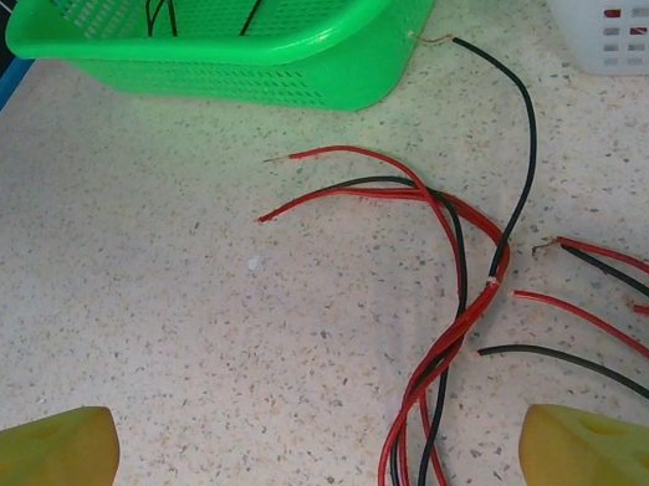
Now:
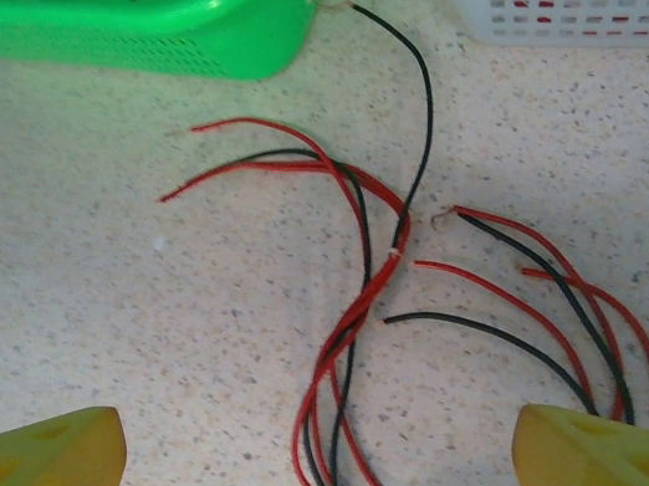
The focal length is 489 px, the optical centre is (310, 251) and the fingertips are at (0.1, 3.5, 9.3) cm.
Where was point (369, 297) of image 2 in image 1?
[464, 327]
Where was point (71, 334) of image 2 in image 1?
[166, 345]
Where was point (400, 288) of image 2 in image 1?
[497, 320]
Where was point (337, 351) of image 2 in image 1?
[428, 379]
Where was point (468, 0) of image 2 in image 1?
[576, 30]
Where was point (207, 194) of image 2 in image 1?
[301, 217]
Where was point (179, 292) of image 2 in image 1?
[270, 311]
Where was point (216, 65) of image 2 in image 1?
[318, 96]
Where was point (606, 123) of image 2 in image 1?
out of view
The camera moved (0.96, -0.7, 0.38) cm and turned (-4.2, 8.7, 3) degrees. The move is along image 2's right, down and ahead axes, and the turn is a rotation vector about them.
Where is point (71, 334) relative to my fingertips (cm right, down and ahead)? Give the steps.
Same point in image 1: (166, 345)
Lens distortion: small, but the parallax is too slight for a reliable depth
Depth: about 29.9 cm
Right of the camera: about -14.7 cm
Down from the camera: about 5.2 cm
Offset = (right, down, depth) - fingertips = (-14.7, 5.2, 29.9) - (0.1, 3.5, 9.3) = (-14.8, 1.7, 20.6) cm
Between the fingers? no
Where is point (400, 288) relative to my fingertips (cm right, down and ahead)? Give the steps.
Same point in image 1: (497, 320)
Lens distortion: small
Corrected for the turn = (497, 320) rotated by (4.2, -8.7, -3) degrees = (417, 274)
Shift in x = 417 - 400 = 17 px
Pixels from centre = 417 - 310 = 107 px
Depth = (focal length * move right - pixels from centre * move ahead) / shift = (489 * 0.96 - 107 * 0.38) / 17 = (469.44 - 40.66) / 17 = 428.78 / 17 = 25.2 cm
Right of the camera = (x - centre x) * depth / focal length = (400 - 310) * 25.2 / 489 = 4.6 cm
Down from the camera = (y - centre y) * depth / focal length = (288 - 251) * 25.2 / 489 = 1.9 cm
Offset = (right, down, depth) - fingertips = (4.6, 1.9, 25.2) - (0.1, 3.5, 9.3) = (4.5, -1.6, 15.9) cm
Between the fingers? no
